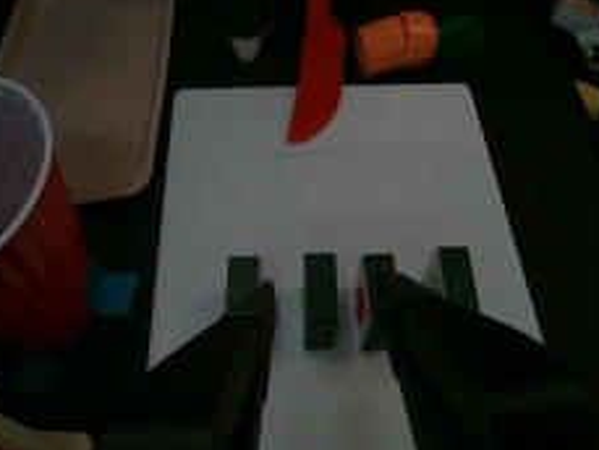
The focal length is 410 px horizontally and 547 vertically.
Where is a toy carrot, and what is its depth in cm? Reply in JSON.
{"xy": [401, 40], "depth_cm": 33.6}
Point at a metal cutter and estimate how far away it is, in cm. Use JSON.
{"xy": [239, 1], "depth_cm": 37.6}
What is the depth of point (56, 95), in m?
0.326
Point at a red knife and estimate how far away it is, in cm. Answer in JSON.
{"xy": [317, 48], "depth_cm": 35.2}
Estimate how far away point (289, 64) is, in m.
0.351
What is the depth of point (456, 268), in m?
0.240
